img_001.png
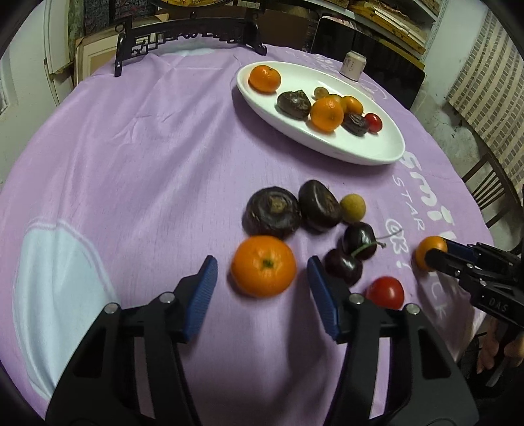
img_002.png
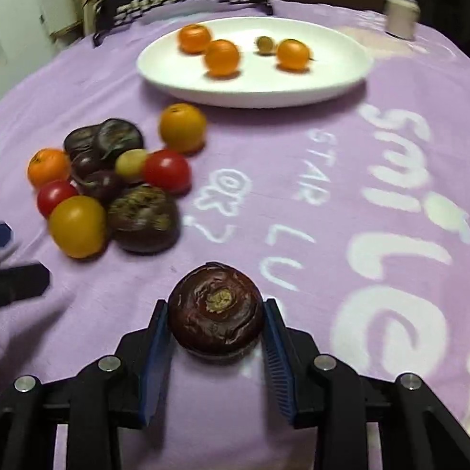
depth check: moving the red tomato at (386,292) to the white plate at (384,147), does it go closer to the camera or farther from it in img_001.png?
farther
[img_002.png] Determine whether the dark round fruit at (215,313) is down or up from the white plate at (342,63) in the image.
down
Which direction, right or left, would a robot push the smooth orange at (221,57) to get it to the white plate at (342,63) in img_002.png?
right
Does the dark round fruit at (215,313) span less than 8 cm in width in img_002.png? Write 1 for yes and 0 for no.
1
